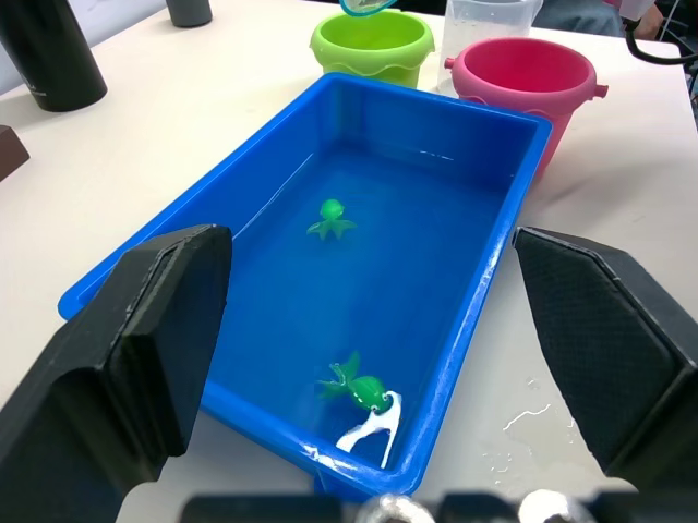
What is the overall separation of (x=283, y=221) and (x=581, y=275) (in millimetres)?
276

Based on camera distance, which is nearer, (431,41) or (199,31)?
(431,41)

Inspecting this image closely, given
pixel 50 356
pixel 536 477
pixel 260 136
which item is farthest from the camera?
pixel 260 136

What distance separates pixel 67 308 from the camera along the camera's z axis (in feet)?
0.643

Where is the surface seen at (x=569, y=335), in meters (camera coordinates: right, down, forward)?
(0.040, 0.013, 0.076)

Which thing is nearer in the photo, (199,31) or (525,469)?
(525,469)

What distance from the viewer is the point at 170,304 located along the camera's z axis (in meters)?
0.063

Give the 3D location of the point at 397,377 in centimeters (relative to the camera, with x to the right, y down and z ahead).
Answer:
(2.7, 6.4, 23.5)

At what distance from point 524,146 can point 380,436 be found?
0.780 feet

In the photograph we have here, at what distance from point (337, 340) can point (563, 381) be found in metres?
0.182

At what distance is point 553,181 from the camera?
37.7 centimetres

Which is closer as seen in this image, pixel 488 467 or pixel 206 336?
pixel 206 336

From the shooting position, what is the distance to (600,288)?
0.069 m

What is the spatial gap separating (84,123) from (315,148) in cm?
30.1

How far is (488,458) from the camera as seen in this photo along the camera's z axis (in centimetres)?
21.3

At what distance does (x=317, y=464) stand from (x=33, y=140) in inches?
19.85

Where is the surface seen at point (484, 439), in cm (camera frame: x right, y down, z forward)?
(7.0, 9.2, 21.8)

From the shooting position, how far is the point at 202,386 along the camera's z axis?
0.077m

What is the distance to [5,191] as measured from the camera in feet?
1.315

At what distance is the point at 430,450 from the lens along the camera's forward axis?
0.155 m

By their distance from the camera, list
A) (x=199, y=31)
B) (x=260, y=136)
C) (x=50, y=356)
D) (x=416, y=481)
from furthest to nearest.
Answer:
(x=199, y=31) > (x=260, y=136) > (x=416, y=481) > (x=50, y=356)

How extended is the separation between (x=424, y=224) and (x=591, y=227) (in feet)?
0.446

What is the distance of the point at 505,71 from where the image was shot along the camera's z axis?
386 mm
